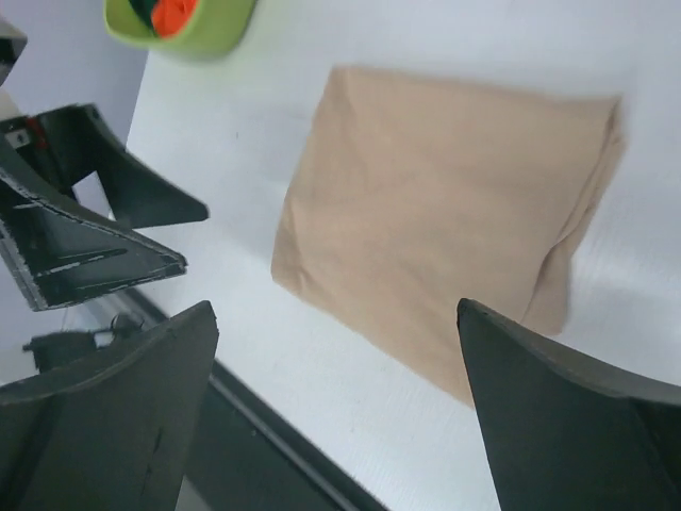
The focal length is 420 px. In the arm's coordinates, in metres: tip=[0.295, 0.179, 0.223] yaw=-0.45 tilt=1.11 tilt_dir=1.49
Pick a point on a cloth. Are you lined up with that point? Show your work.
Cloth: pixel (438, 192)
Where the gripper would land if lowered straight down: (502, 306)
Error right in the image ≈ -0.047 m
Error up in the image ≈ 0.097 m
Image right, in the arm's axes = (cos(yaw), sin(yaw)) = (cos(-0.45), sin(-0.45)) = (0.900, -0.435)
Image up, in the arm's axes = (-sin(yaw), cos(yaw)) = (0.435, 0.900)
Move = error right × image right + error up × image up = -0.047 × (0.900, -0.435) + 0.097 × (0.435, 0.900) = (0.000, 0.108) m
Target = tip + move = (0.295, 0.179) + (0.000, 0.108) = (0.295, 0.287) m
Length of the move = √(0.000² + 0.108²) = 0.108 m
Lined up (within 0.02 m)? 0.108 ≥ 0.02, so no
